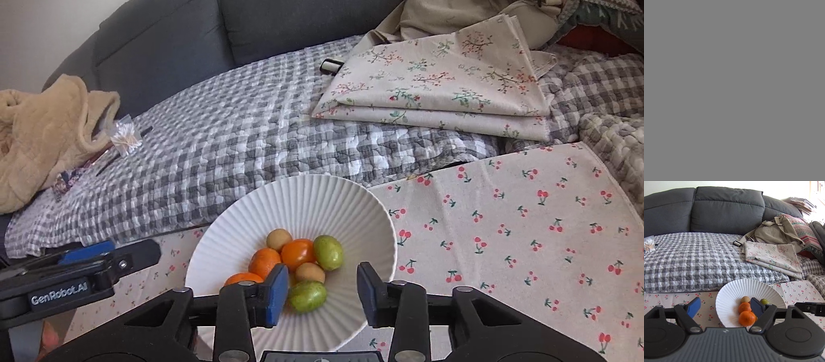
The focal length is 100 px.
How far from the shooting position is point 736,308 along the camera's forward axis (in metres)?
0.29

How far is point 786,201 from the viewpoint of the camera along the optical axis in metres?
0.95

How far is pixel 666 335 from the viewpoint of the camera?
0.04m

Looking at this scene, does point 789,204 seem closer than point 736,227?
No

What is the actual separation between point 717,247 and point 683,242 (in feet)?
0.67

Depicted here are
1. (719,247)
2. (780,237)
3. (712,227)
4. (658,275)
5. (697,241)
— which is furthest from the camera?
(712,227)

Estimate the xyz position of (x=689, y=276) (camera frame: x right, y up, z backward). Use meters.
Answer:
(-0.152, -0.018, -0.327)

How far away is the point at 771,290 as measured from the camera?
1.114ft

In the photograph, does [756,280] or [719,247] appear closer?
[756,280]

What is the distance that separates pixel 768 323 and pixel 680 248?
19.71 inches

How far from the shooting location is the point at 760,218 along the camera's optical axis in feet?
2.51

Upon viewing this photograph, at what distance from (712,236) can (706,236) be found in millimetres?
40

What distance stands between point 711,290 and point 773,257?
0.34 metres

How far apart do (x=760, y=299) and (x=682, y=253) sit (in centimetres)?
35.2

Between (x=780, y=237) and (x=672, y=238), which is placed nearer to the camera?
(x=672, y=238)

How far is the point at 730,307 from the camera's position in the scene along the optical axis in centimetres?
28.2

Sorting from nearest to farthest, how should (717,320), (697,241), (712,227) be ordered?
(717,320), (697,241), (712,227)

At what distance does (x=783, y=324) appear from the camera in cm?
6.1

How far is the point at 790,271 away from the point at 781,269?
61 millimetres

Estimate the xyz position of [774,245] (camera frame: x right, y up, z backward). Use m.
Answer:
(0.242, 0.157, -0.575)

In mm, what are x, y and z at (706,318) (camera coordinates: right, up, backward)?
(-77, -131, -261)

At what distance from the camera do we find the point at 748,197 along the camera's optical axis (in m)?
0.70

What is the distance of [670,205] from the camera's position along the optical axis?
58.4 cm
